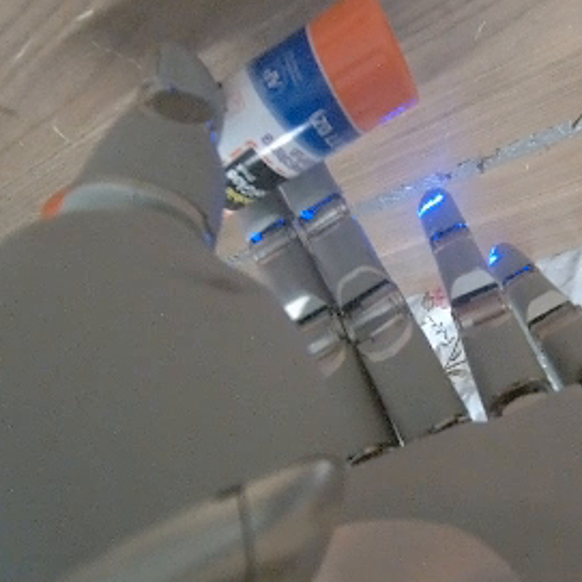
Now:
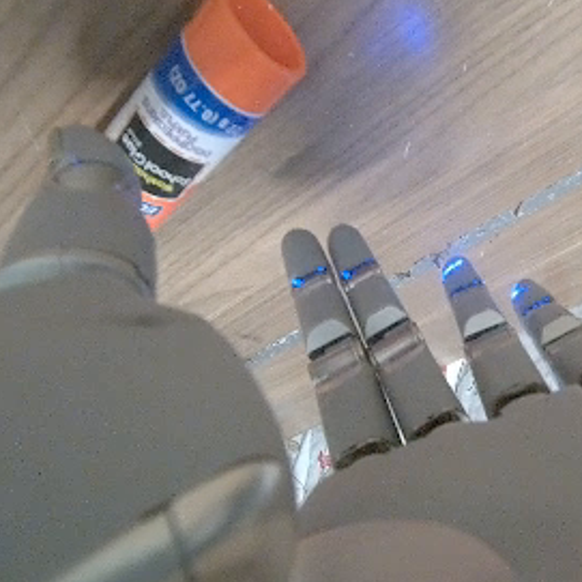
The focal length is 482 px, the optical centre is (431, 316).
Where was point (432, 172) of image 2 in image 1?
[500, 63]
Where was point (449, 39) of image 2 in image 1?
out of view
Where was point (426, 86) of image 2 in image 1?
out of view
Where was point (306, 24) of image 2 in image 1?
out of view
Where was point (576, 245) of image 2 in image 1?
out of view
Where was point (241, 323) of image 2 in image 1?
hidden
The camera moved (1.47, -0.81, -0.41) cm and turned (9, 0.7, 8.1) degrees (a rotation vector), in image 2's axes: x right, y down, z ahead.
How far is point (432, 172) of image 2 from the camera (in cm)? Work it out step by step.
Same point in image 1: (500, 63)
Lens distortion: small, but non-square pixels can throw off triangulation
Estimated depth ≈ 22.8 cm
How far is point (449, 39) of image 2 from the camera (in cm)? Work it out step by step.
Same point in image 1: out of view, so can't triangulate
Estimated depth ≈ 16.4 cm
